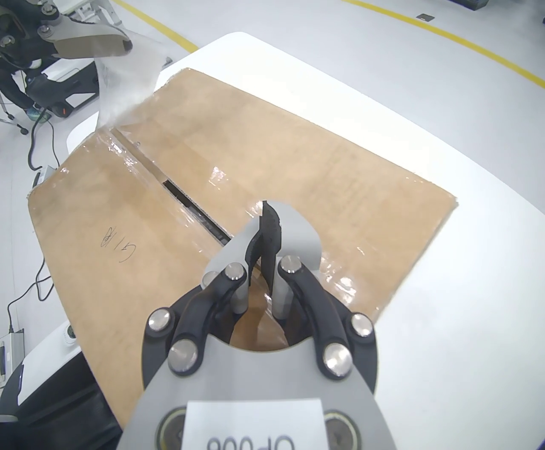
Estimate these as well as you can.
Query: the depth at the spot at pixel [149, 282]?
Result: Around 14 cm
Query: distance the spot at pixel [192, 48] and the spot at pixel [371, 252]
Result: Around 239 cm
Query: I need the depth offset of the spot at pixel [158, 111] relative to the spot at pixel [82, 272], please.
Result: Around 6 cm
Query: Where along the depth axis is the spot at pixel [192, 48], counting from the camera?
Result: Around 178 cm
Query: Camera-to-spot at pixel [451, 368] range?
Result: Around 21 cm
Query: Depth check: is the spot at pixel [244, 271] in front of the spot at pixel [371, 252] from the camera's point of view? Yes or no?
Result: Yes
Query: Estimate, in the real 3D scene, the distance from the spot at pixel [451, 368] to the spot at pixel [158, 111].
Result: Around 43 cm
